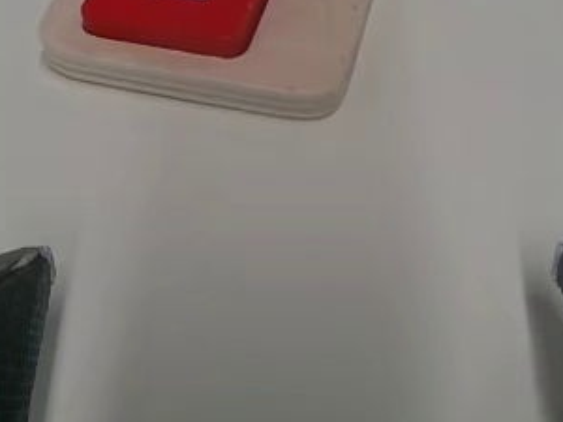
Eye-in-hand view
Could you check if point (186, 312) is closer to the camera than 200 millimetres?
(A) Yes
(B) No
A
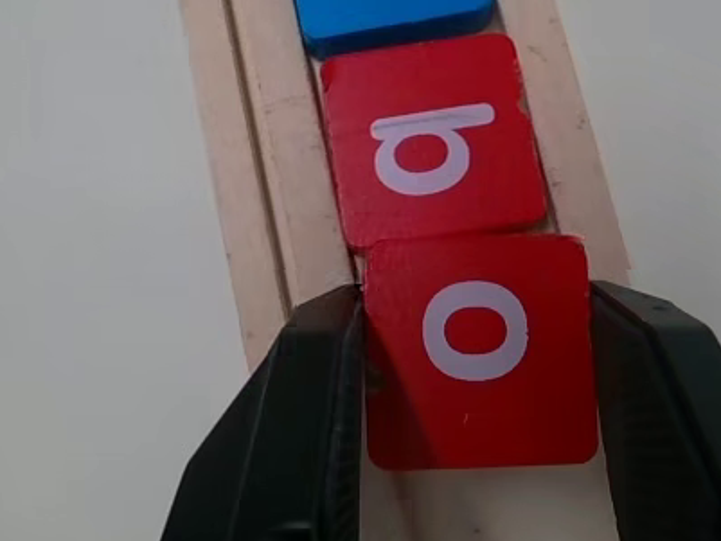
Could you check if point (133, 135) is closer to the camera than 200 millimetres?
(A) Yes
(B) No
A
